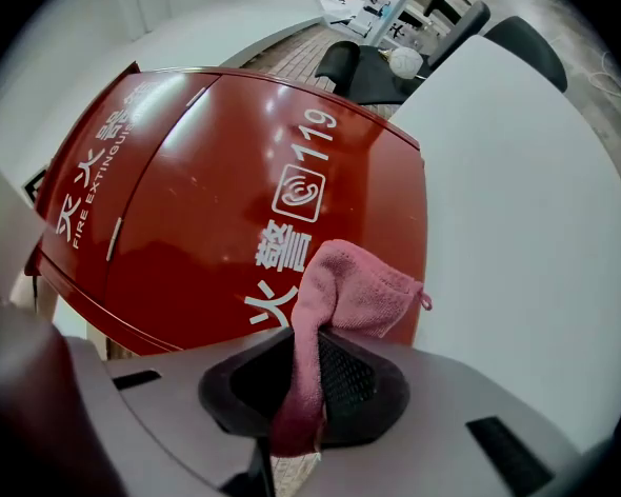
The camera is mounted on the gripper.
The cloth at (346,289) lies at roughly 10.5 cm from the camera.
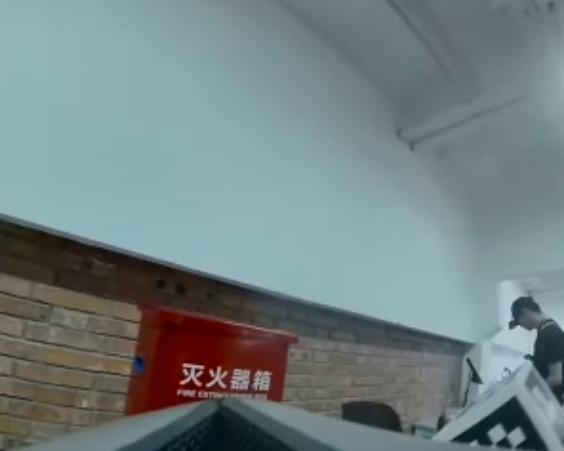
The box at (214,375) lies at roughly 53.1 cm from the camera.
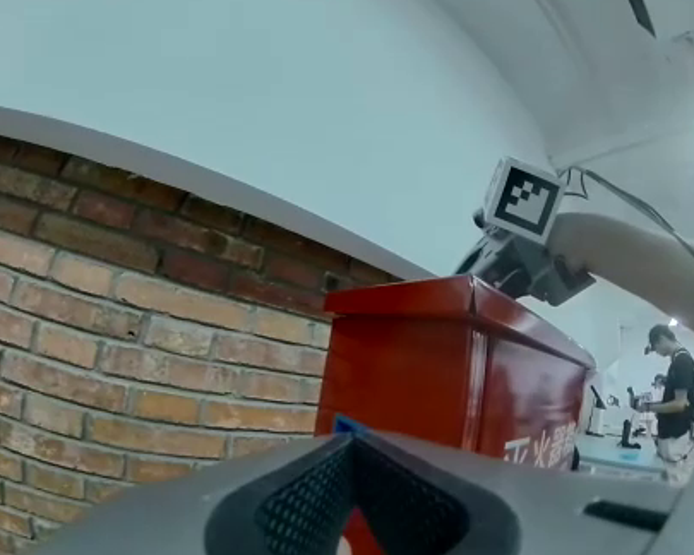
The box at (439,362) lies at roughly 15.4 cm from the camera.
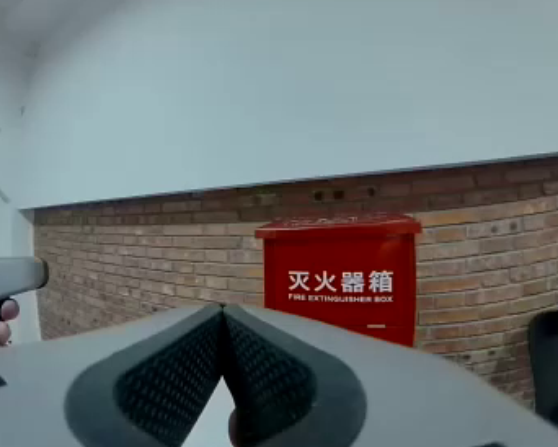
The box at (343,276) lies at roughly 54.2 cm from the camera.
